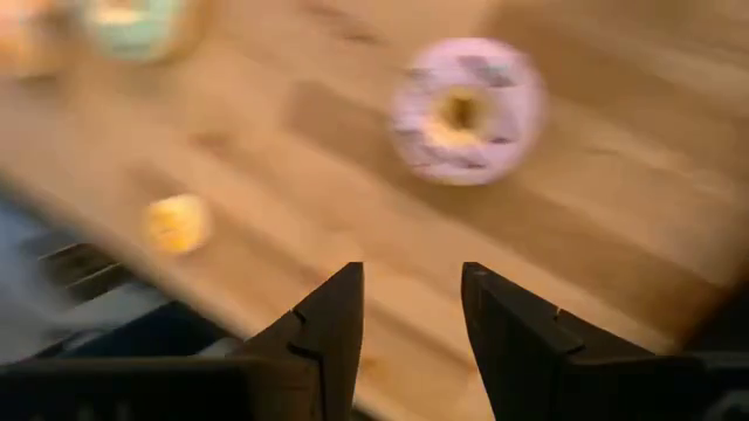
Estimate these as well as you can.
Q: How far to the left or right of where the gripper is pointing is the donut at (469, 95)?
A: 0.040 metres to the right, more or less.
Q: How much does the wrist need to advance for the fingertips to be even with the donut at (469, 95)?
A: The donut at (469, 95) is 0.126 metres ahead.
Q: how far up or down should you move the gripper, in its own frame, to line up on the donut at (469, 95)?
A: Nudge it 0.043 metres up.
